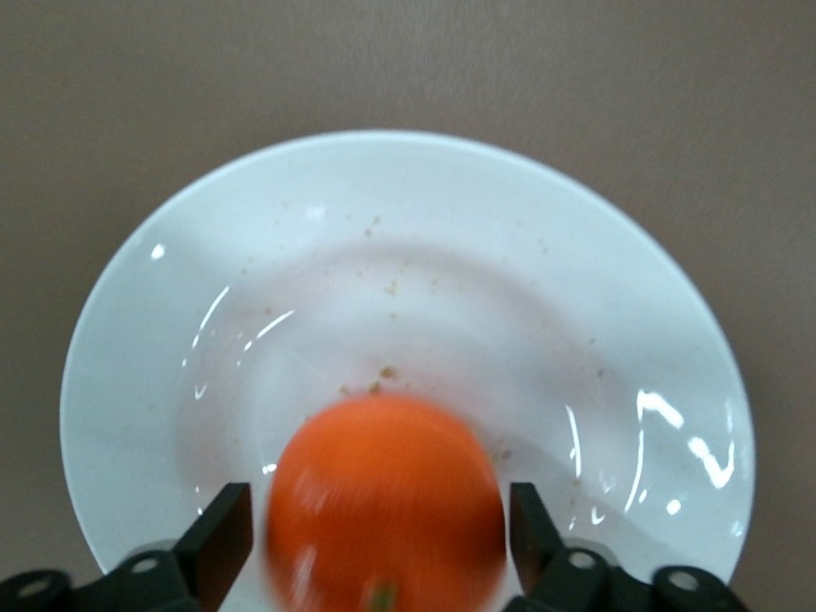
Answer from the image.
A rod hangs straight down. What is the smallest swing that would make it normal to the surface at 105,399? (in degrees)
45 deg
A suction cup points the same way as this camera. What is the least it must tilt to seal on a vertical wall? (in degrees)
75 deg
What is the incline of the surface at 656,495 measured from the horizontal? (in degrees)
29 deg
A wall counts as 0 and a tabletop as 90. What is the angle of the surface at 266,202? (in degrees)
45 deg
